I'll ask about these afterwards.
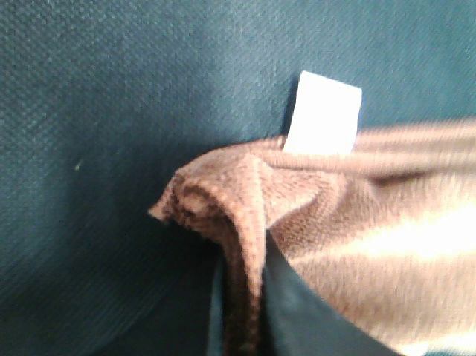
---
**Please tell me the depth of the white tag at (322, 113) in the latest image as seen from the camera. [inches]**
~5.0 inches

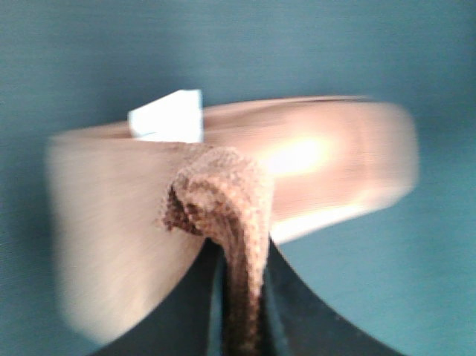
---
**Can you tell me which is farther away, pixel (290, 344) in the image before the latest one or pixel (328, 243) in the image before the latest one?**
pixel (328, 243) in the image before the latest one

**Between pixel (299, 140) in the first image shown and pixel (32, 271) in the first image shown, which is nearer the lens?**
pixel (32, 271) in the first image shown

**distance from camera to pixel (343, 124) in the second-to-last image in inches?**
~5.1 inches

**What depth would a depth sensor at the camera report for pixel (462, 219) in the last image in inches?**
~12.8 inches

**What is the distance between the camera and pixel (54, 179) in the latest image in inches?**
~7.7 inches

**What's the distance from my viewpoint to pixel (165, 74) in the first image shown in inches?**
~4.5 inches

